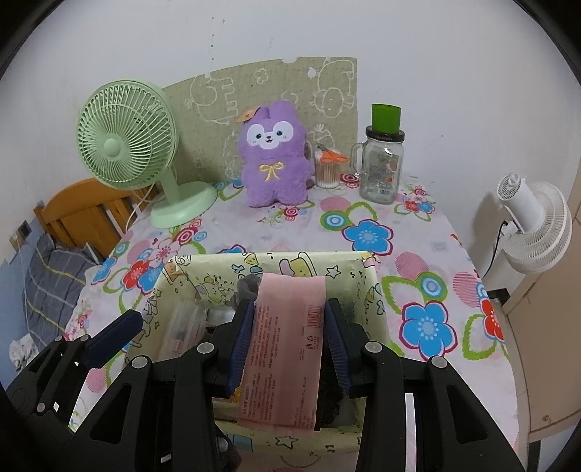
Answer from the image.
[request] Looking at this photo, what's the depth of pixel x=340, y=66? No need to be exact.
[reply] Depth: 34 centimetres.
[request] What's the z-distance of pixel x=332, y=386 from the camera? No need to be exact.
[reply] Around 16 centimetres.
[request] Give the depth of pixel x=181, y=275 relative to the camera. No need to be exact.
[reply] 21 centimetres.
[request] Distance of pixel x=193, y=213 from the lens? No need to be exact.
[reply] It's roughly 43 centimetres from the lens.
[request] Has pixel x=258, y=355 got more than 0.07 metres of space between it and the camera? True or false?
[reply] true
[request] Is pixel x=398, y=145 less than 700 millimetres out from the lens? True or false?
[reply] true
